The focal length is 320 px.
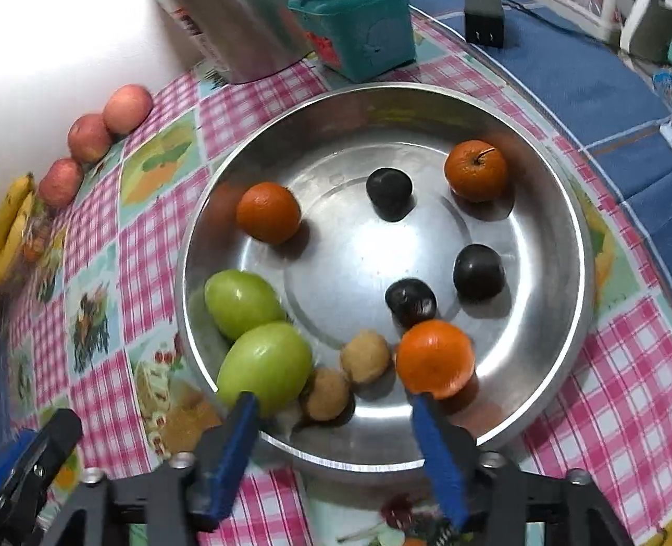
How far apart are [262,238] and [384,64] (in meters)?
0.184

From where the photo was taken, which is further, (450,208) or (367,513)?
(450,208)

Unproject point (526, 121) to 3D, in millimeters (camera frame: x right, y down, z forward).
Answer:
(140, -119, 189)

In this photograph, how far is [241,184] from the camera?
212mm

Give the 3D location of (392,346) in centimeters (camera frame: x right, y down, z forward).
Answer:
(3.0, 3.9, 16.6)

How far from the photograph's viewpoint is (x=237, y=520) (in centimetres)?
15.1

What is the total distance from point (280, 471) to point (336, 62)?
0.311 metres

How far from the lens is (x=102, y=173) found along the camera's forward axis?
34.2 cm

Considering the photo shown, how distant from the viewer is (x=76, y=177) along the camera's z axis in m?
0.350

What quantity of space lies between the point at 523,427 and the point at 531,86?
258mm

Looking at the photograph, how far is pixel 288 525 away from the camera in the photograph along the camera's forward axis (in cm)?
14.0

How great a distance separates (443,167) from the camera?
0.631 ft

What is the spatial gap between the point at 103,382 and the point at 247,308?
0.193 metres

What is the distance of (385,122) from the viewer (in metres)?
0.204

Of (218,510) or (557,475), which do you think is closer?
(218,510)

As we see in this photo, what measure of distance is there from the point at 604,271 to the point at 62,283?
0.528 metres

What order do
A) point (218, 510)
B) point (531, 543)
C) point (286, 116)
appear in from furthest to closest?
1. point (286, 116)
2. point (531, 543)
3. point (218, 510)

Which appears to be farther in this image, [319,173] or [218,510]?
[319,173]

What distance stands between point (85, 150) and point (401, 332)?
0.481 meters

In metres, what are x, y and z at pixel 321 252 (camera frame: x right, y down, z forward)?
(-0.009, -0.013, 0.198)

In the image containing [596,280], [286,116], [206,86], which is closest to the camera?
[596,280]

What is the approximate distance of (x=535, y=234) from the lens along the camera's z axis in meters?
0.154

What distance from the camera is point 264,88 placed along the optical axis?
279 millimetres
